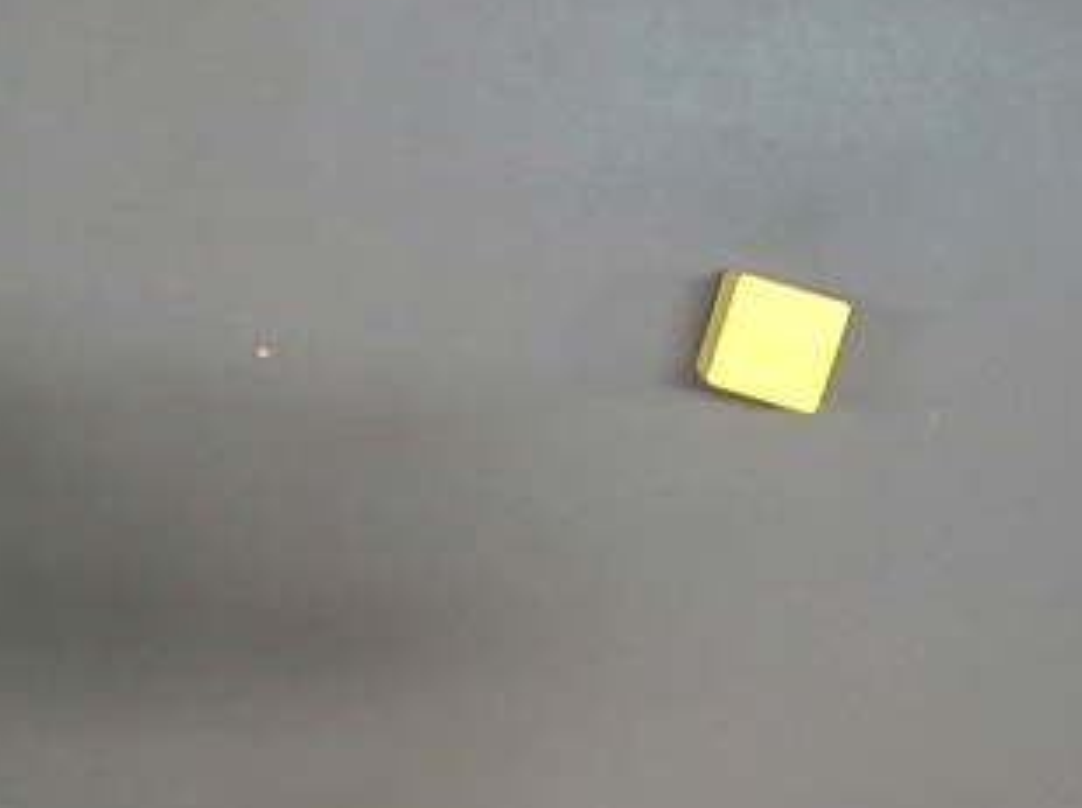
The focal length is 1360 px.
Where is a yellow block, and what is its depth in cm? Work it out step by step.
Position in the image: (779, 334)
Endpoints: (709, 323), (833, 360)
Span in pixels = √((833 - 709)² + (360 - 323)²) = 129 px
True span ≈ 5.5 cm
Distance from the camera = focal length × true span / span in pixels = 1360 × 5.5 / 129 = 58.0 cm
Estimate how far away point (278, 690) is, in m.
0.667
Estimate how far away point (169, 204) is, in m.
0.613
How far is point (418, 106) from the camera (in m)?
0.602
